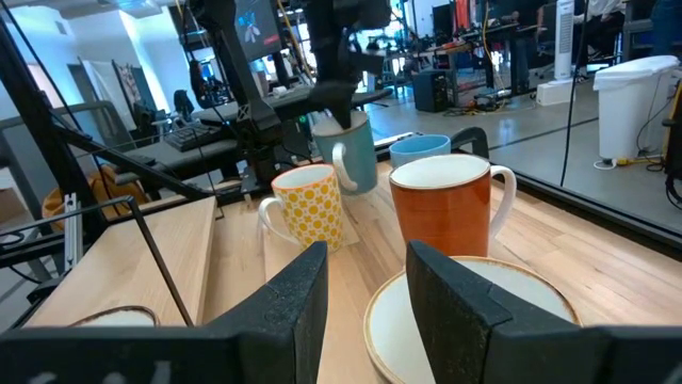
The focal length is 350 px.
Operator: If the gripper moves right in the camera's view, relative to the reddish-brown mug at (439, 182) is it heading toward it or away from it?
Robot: toward it
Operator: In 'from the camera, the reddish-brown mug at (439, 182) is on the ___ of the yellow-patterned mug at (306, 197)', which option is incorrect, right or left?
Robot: left
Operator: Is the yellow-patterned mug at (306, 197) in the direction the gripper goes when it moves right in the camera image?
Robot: no
